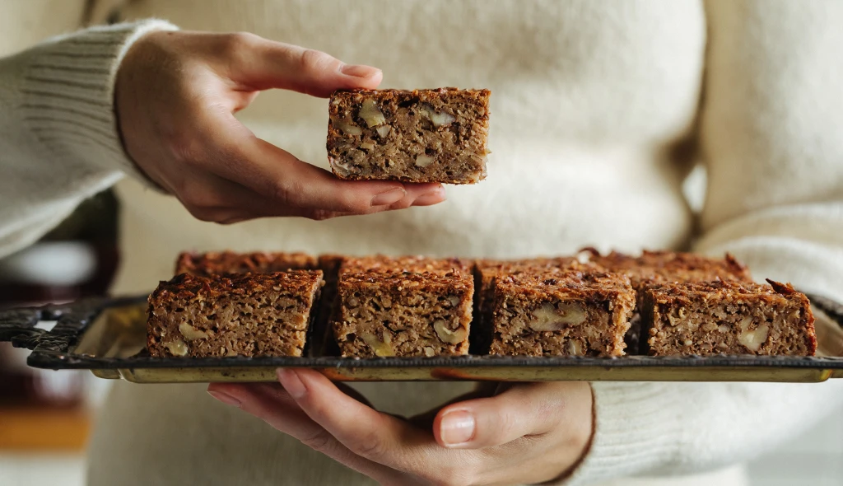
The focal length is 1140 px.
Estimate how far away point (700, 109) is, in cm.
64.9
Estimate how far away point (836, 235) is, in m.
0.58
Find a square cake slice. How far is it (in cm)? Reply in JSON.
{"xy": [233, 314], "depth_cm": 46.6}
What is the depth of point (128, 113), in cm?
47.9
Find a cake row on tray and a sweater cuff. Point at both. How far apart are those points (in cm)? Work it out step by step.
Cake row on tray: at (471, 305), depth ≈ 46.3 cm
Sweater cuff: at (81, 94), depth ≈ 49.0 cm
Offset in the image plane ≈ 18.8 cm
Depth offset = 49.0 − 46.3 = 2.7 cm
Distance = √(offset in the image plane² + depth offset²) = √(18.8² + 2.7²) = 19.0 cm
